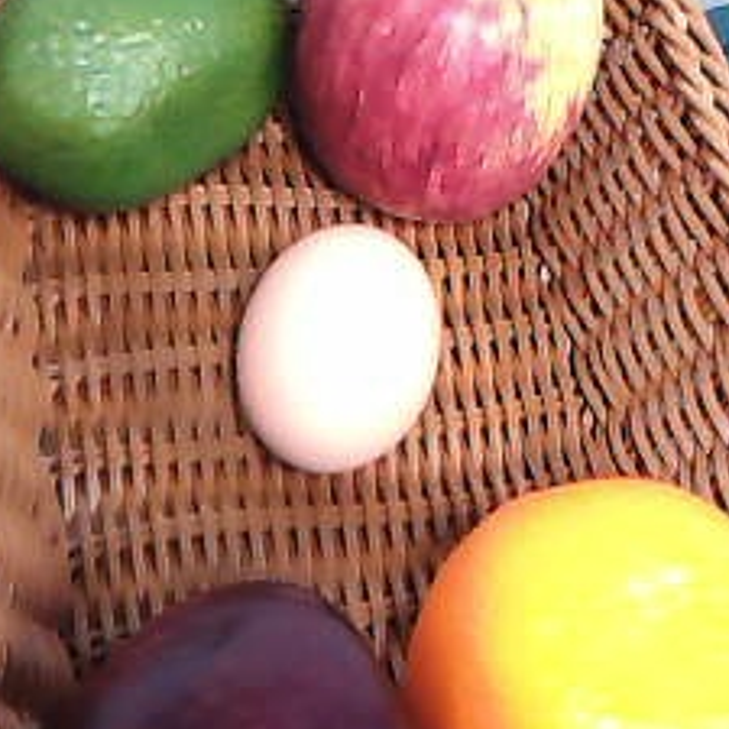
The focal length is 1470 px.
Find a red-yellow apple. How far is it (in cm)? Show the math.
Location: (451, 40)
Opposite edges: (305, 8), (584, 93)
Apparent size = sqrt((584 - 305)^2 + (93 - 8)^2) = 292 px
True size ≈ 6.6 cm
Depth = focal length * true size / apparent size = 1470 * 6.6 / 292 = 33.2 cm
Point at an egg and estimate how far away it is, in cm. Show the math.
Location: (341, 315)
Opposite edges: (338, 228), (338, 471)
Apparent size = 471 - 228 = 243 px
True size ≈ 5.3 cm
Depth = focal length * true size / apparent size = 1470 * 5.3 / 243 = 32.1 cm
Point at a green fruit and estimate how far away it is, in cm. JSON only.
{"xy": [134, 59], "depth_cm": 31.4}
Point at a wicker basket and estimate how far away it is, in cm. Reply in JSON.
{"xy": [69, 477], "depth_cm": 31.9}
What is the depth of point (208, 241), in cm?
35.9
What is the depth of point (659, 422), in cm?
33.6
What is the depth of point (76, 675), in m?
0.298
